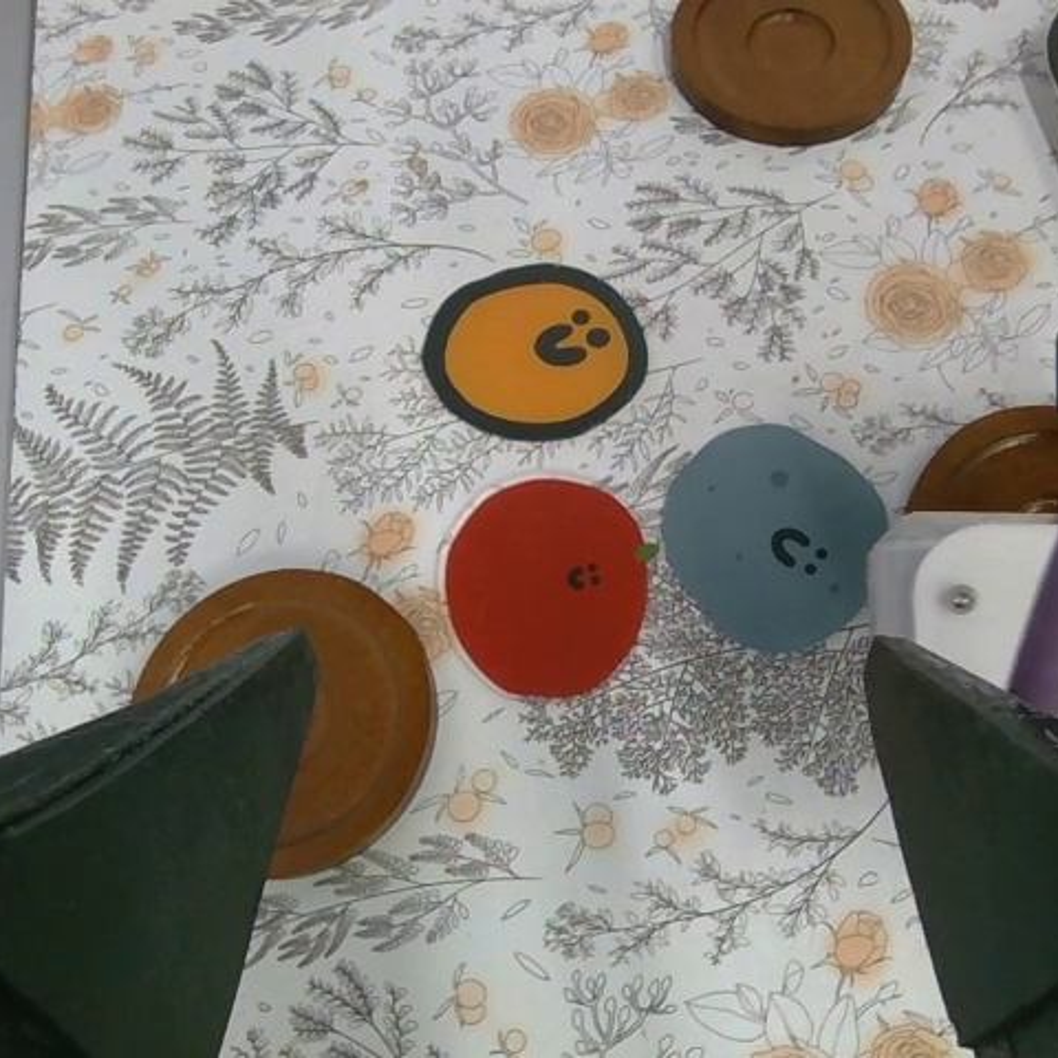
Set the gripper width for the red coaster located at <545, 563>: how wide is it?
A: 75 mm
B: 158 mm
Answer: A: 75 mm
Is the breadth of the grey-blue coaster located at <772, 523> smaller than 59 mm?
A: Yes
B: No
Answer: B: No
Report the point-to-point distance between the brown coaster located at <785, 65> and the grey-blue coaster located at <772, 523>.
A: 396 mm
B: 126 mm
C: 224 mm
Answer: C: 224 mm
